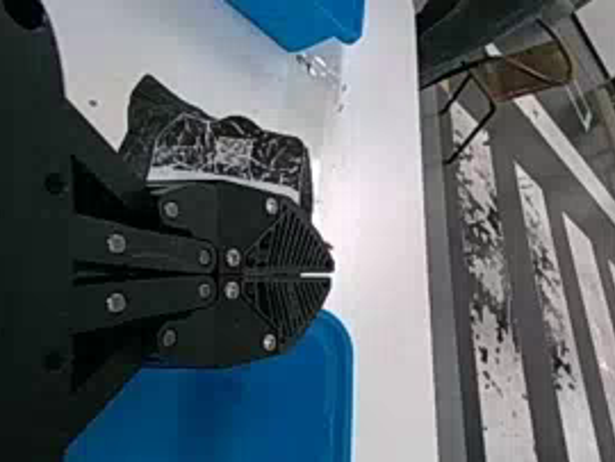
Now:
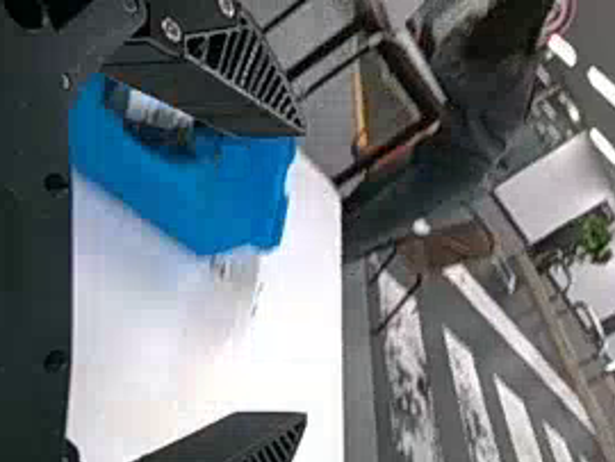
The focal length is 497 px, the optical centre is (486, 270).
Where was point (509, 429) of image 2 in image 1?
[574, 264]
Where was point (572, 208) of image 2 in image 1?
out of view
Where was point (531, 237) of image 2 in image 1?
[612, 71]
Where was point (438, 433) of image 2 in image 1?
[506, 263]
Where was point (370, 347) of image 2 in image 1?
[443, 173]
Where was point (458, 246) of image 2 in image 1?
[534, 73]
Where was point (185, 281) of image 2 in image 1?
[278, 73]
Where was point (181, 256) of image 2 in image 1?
[271, 48]
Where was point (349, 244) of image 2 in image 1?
[424, 65]
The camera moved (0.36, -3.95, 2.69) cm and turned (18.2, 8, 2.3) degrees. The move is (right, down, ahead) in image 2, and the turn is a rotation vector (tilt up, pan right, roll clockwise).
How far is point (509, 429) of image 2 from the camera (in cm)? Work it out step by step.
Same point in image 1: (574, 264)
Lens distortion: small
Corrected for the turn = (574, 264) rotated by (-18.2, -8, -2.3) degrees = (509, 424)
Parallax in y = 424 - 429 = -5 px, too small to triangulate
Estimated depth ≈ 345.1 cm
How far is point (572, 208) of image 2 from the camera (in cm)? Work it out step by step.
Same point in image 1: out of view, so can't triangulate
Estimated depth ≈ 968.3 cm
